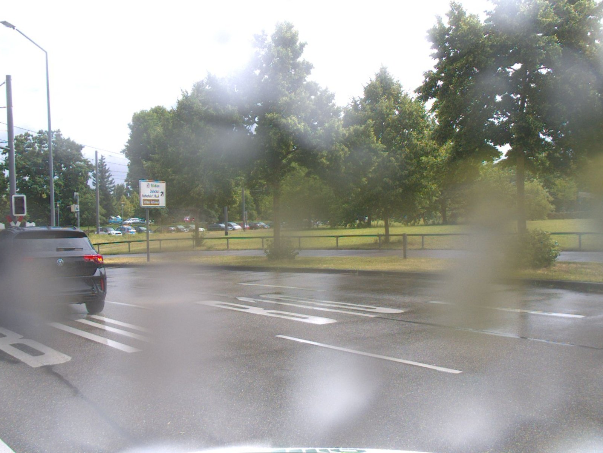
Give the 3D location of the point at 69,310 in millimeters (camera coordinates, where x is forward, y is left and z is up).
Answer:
(9791, 3760, -1305)

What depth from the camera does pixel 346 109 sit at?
3017 centimetres

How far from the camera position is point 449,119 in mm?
18337

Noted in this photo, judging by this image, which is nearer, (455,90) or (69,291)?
(69,291)

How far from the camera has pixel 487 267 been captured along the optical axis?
17919 millimetres

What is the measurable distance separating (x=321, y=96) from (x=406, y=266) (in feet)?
26.5

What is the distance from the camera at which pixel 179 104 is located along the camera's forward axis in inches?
1421

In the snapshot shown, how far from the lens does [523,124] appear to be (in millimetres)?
16229

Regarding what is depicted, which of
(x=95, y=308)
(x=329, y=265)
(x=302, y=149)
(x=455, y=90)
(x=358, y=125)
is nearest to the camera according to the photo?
(x=95, y=308)

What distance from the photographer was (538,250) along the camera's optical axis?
17482mm

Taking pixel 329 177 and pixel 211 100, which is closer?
pixel 211 100

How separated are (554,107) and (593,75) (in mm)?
1176

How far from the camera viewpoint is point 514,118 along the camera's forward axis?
16.4m

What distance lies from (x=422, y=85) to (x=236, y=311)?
30.9 ft

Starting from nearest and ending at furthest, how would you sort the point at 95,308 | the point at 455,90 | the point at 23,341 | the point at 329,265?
1. the point at 23,341
2. the point at 95,308
3. the point at 455,90
4. the point at 329,265

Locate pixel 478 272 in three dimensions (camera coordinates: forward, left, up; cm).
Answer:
(1659, -479, -118)

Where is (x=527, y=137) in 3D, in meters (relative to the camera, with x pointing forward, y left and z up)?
(16.40, -6.02, 2.25)

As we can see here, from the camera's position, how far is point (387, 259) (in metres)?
22.7

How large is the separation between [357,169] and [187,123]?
48.7 feet

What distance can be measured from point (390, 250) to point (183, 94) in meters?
16.4

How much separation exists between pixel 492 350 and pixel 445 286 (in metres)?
7.37

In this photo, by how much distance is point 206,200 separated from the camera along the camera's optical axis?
38.3m

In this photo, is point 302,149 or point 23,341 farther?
point 302,149
